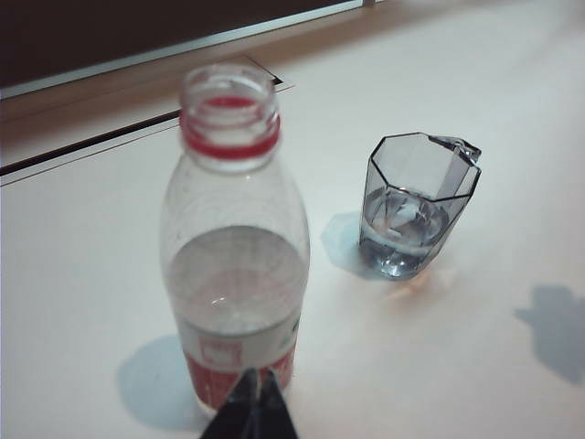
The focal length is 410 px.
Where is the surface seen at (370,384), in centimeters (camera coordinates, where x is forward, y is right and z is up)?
(28.9, 4.9, -11.4)

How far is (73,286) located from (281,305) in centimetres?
22.9

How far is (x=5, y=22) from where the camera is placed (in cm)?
43.4

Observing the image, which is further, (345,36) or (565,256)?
(345,36)

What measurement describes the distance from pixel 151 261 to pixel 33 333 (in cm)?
9.6

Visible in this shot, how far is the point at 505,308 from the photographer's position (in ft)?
1.117

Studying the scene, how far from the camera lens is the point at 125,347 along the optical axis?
0.970 feet

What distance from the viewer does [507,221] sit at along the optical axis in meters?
0.411

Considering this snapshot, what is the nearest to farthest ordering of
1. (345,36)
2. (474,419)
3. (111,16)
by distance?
(474,419), (111,16), (345,36)

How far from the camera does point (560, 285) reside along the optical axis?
1.186 ft

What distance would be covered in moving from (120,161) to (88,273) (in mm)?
144

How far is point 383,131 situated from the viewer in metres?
0.507

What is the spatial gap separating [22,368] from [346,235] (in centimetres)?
26.8

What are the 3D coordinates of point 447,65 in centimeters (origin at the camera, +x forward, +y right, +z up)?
(64.2, 22.7, 23.9)

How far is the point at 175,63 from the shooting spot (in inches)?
22.96

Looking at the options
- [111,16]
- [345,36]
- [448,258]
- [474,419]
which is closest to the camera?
[474,419]

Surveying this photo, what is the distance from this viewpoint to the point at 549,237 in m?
0.401

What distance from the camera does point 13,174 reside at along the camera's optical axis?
1.345ft

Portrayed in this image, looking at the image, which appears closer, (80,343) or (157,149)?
(80,343)

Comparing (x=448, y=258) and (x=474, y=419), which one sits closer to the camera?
(x=474, y=419)

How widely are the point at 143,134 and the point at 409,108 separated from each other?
33.5cm

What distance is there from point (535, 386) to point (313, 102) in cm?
39.6

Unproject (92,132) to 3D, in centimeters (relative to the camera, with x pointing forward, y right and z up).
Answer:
(46.4, -23.1, 9.8)
